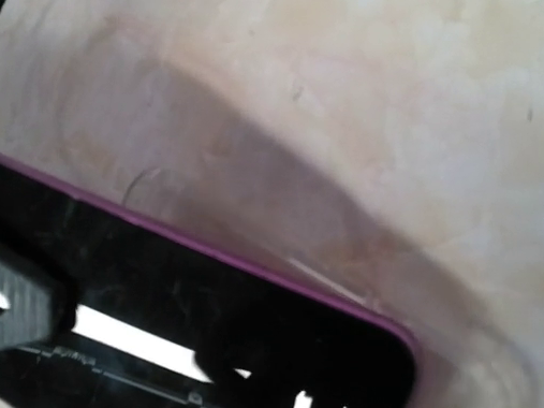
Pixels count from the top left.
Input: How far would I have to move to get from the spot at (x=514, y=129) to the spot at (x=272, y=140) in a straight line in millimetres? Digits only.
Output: 77
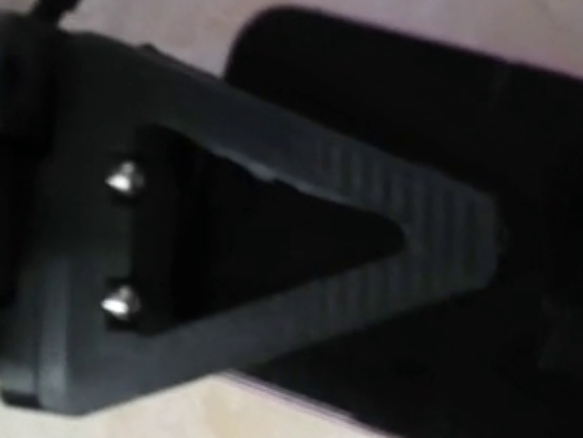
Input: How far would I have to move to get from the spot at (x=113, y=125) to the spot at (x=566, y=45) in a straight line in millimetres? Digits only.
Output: 111
